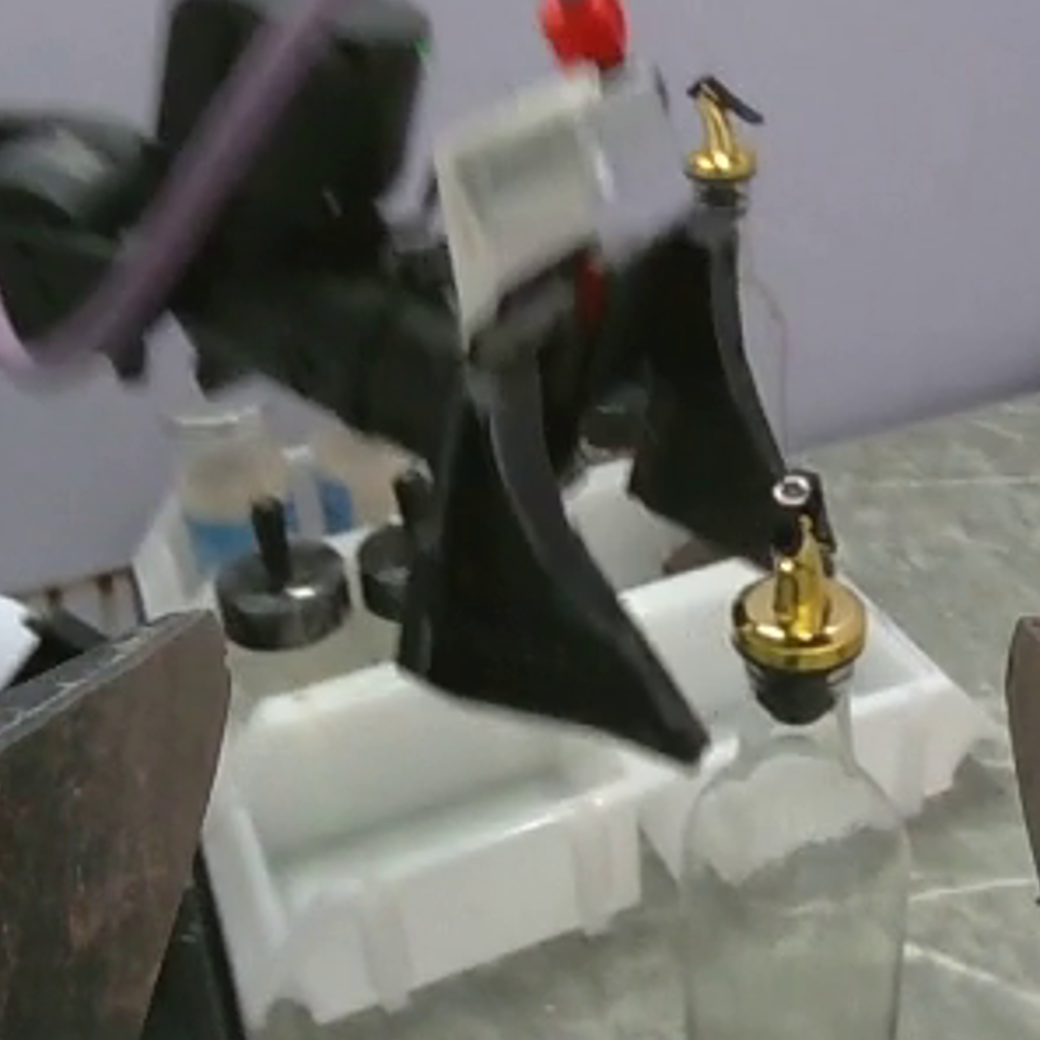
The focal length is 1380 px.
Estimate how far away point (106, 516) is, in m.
0.837
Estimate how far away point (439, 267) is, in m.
0.372
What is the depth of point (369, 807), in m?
0.645
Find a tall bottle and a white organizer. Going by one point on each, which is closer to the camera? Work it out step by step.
Tall bottle: at (796, 852), depth: about 36.8 cm
White organizer: at (407, 775), depth: about 64.7 cm
Depths: 36.8 < 64.7
Answer: tall bottle
